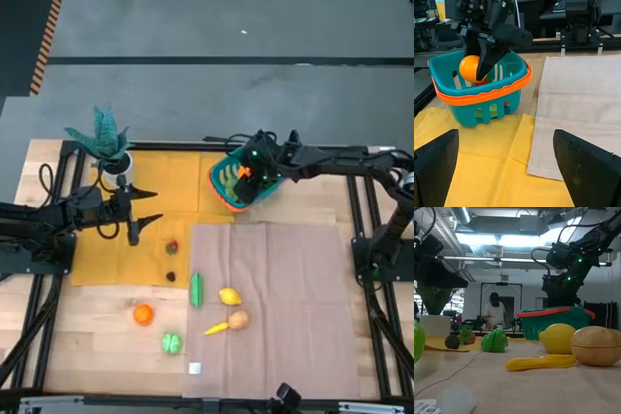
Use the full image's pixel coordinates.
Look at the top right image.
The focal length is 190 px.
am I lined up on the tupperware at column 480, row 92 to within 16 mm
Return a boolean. false
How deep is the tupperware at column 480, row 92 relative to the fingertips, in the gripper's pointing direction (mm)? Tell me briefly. About 174 mm along the axis.
